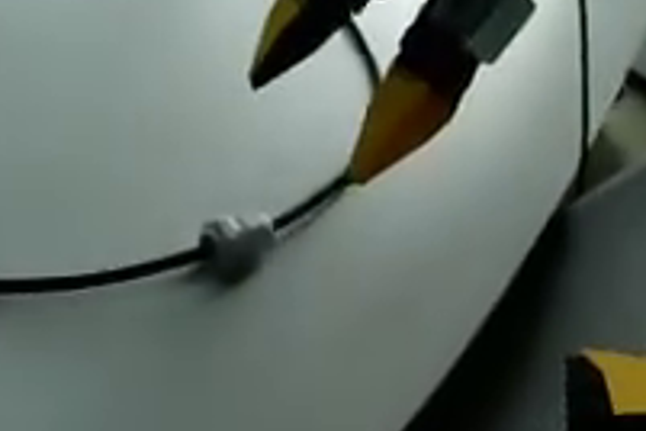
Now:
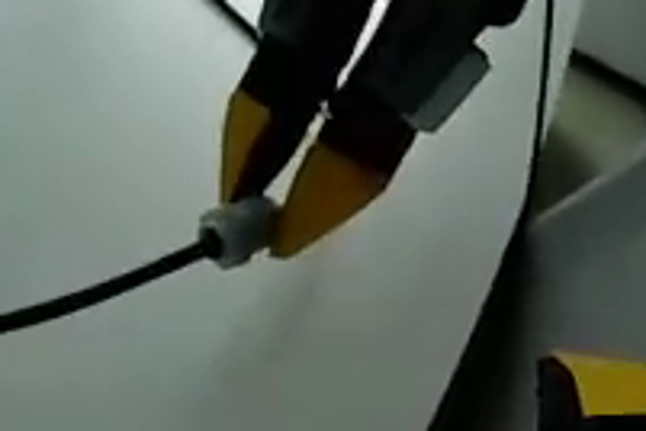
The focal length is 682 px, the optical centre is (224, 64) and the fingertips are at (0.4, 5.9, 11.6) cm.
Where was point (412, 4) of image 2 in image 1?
out of view
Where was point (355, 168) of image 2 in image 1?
[426, 91]
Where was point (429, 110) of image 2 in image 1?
[484, 38]
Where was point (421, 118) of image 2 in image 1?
[480, 46]
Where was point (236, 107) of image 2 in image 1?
[278, 7]
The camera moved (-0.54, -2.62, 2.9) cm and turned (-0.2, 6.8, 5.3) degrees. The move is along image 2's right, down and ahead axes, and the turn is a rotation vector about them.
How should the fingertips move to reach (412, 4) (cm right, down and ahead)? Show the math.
Match in image 1: out of view, so can't triangulate
Estimated depth ≈ 21.0 cm
Right of the camera ≈ 6.0 cm
Down from the camera ≈ -1.9 cm
Offset = (right, down, depth) - fingertips = (6.0, -1.9, 21.0) - (0.4, 5.9, 11.6) = (5.6, -7.8, 9.4) cm
Between the fingers? no
